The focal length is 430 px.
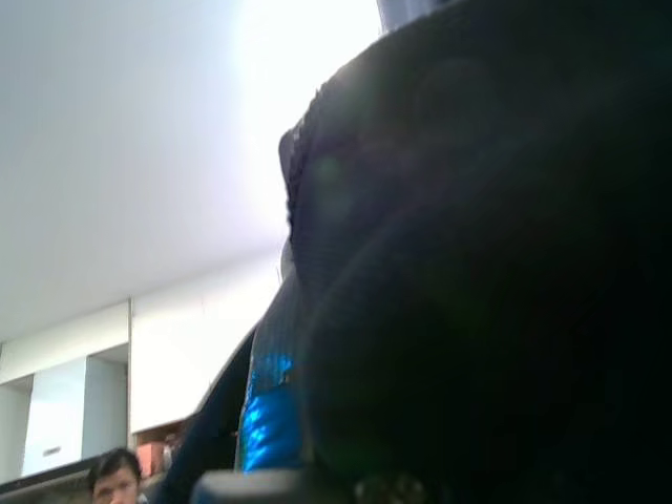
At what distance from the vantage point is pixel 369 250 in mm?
75

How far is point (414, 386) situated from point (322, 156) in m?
0.046

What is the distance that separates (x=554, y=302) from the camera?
6.9 cm

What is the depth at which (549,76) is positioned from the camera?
0.069m

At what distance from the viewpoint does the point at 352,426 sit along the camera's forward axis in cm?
7.6

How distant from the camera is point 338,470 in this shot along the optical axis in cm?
7.6

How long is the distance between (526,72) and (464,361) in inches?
1.92

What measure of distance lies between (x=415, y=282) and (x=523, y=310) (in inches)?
0.71

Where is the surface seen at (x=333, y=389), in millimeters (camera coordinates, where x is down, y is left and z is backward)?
(25, 1, -75)

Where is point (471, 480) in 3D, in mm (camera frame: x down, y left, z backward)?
(41, -24, -74)

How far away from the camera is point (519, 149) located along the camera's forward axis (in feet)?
0.227

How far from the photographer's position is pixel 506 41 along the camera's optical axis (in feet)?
0.237

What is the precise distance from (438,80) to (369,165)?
0.76 inches

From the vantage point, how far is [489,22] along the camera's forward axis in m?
0.075

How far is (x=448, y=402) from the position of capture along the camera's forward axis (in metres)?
0.071

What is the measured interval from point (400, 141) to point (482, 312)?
0.110 feet

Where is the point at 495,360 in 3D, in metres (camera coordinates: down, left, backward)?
(0.018, -0.026, -0.068)

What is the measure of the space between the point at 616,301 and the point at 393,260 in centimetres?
3.5
